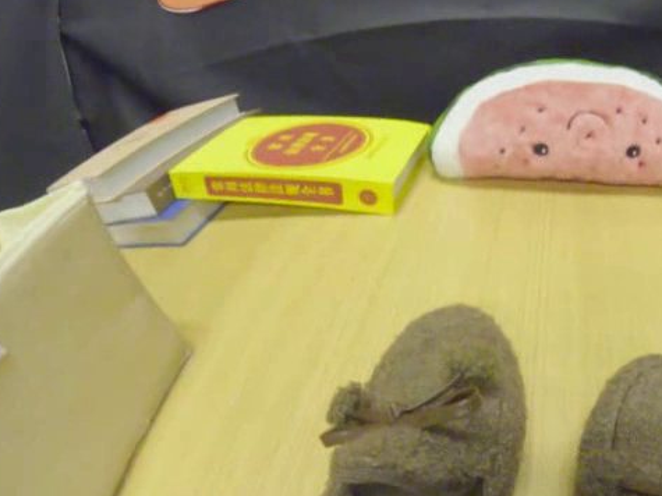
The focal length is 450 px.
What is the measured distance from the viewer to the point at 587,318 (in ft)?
0.831

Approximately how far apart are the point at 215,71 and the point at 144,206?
0.481 metres

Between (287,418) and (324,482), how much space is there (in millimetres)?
53

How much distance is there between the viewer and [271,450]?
22.3 cm

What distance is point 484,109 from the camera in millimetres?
414

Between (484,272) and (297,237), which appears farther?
(297,237)

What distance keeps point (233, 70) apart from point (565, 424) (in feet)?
2.896

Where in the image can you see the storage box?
(17,418)

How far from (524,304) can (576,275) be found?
0.058 metres

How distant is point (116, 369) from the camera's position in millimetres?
252

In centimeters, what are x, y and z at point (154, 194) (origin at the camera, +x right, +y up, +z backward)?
(-21.7, 8.3, -50.7)

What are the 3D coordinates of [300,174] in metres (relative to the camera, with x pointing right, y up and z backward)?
(-0.034, 0.084, -0.450)

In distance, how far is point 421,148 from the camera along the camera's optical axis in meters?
0.518

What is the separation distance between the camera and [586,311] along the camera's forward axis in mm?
260

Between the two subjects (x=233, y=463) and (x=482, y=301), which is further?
(x=482, y=301)

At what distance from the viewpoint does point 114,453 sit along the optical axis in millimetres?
232

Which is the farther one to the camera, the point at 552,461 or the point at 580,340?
the point at 580,340

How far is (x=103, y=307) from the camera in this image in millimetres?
251
